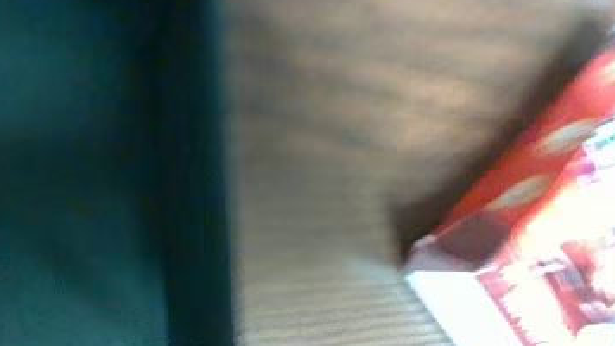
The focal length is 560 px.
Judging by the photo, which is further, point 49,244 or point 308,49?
point 308,49

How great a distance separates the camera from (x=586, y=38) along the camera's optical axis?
268mm

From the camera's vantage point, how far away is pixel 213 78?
0.116m

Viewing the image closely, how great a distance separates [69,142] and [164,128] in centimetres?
2.9

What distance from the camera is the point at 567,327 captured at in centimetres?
17.8

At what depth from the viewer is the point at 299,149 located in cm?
20.0

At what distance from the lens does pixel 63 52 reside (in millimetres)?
170

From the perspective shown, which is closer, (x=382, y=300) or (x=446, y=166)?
(x=382, y=300)

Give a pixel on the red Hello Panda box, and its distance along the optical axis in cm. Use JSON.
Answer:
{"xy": [581, 222], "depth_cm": 18.4}

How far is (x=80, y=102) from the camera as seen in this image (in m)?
0.170

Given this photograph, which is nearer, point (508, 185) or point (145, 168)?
point (145, 168)

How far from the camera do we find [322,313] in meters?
0.194

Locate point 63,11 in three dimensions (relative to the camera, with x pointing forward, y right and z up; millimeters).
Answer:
(156, -68, 45)

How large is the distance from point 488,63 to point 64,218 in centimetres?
17.8

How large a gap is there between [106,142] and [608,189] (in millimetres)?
166

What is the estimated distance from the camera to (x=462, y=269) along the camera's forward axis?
0.174 m

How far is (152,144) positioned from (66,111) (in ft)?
0.089

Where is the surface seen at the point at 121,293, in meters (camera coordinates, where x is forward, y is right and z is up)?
(0.166, -0.056, -0.036)
